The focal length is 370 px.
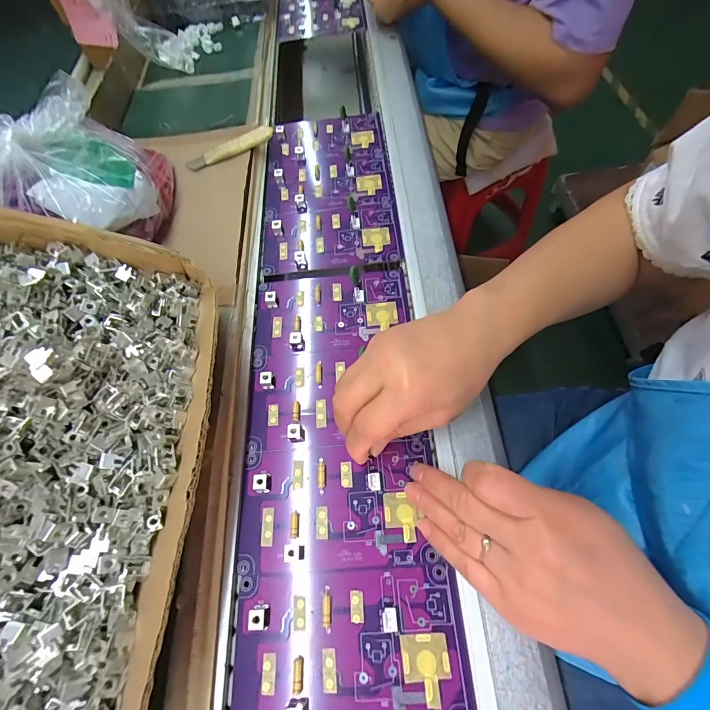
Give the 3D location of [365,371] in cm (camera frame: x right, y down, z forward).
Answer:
(0.7, 1.1, 23.9)

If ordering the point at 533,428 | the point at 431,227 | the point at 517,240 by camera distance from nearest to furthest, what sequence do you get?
the point at 431,227 < the point at 533,428 < the point at 517,240

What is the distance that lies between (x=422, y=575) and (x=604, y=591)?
10.2cm

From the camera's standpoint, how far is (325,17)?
25.77 inches

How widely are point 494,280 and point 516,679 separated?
0.826 feet

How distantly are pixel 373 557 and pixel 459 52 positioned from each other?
72.3 cm

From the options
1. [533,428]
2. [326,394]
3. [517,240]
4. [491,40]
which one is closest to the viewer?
[326,394]

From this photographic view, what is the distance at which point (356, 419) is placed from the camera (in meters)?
0.240

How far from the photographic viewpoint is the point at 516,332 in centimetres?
26.0

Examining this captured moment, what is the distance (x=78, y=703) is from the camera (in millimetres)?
192

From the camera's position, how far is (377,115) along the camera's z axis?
1.574ft

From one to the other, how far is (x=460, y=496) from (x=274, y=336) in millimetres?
206

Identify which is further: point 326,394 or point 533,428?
point 533,428

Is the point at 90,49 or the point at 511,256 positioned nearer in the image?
the point at 90,49

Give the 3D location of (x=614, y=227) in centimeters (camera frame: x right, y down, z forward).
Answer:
(20.9, -10.3, 29.6)

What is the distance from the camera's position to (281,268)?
1.229 ft

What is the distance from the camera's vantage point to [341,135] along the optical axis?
1.531 ft

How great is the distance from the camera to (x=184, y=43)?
59.2 cm

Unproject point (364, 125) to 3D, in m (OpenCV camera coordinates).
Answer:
(0.012, -0.293, 0.470)

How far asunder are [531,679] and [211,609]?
0.636 ft

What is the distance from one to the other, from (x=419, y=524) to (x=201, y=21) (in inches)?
33.49

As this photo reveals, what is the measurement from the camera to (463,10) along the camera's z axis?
51.2 cm

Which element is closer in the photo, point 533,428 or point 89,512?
point 89,512
